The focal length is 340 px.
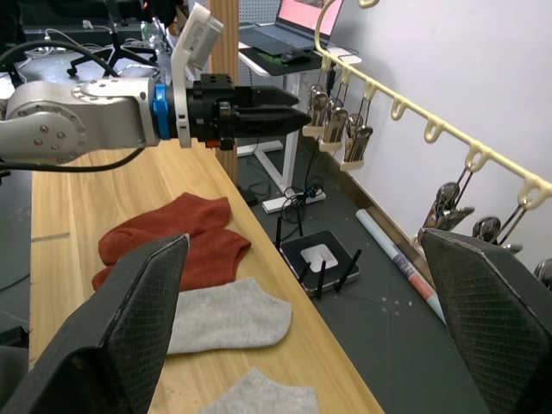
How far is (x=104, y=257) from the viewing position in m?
0.414

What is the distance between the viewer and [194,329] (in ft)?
1.235

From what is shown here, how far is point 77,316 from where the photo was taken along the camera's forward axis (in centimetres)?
6.4

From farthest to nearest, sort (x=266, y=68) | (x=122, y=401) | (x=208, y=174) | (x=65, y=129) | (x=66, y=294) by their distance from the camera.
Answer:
1. (x=266, y=68)
2. (x=208, y=174)
3. (x=66, y=294)
4. (x=65, y=129)
5. (x=122, y=401)

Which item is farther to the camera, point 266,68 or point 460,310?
point 266,68

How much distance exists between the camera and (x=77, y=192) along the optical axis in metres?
0.523

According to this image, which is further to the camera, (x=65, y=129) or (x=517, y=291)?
(x=65, y=129)

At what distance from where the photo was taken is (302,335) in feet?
1.272

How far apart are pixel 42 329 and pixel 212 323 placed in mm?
182

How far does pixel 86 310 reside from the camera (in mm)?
65

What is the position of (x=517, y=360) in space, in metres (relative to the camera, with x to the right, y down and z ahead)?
(0.048, 0.031, 0.066)

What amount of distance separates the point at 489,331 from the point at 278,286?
14.58 inches

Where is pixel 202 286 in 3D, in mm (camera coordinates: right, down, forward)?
(-92, 98, 410)

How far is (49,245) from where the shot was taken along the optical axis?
0.440m

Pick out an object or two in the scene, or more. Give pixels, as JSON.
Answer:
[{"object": "small white box", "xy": [319, 256]}, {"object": "laptop", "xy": [298, 21]}]

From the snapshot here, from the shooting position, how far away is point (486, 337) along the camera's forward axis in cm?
7.5

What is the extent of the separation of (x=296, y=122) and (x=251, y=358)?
9.99 inches

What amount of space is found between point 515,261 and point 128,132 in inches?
11.40
